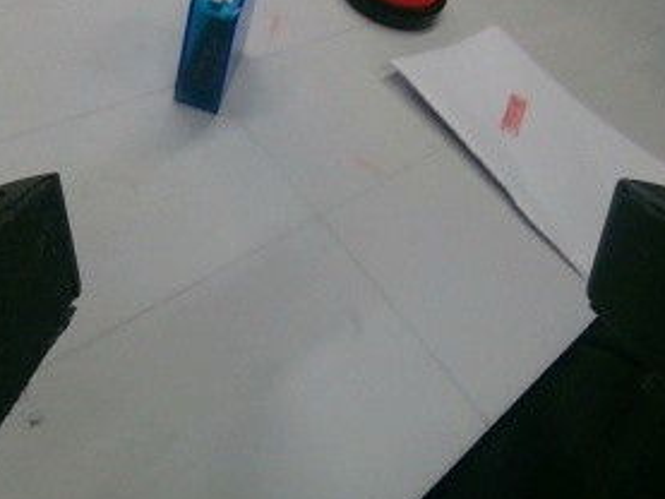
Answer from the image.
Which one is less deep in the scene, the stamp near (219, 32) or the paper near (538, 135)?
the stamp
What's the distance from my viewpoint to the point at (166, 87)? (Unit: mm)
233 millimeters
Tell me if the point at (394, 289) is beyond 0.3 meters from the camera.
no
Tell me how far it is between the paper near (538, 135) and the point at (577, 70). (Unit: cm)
9 centimeters
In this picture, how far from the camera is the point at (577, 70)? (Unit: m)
0.35 meters
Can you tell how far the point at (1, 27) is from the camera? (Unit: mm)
221 millimeters
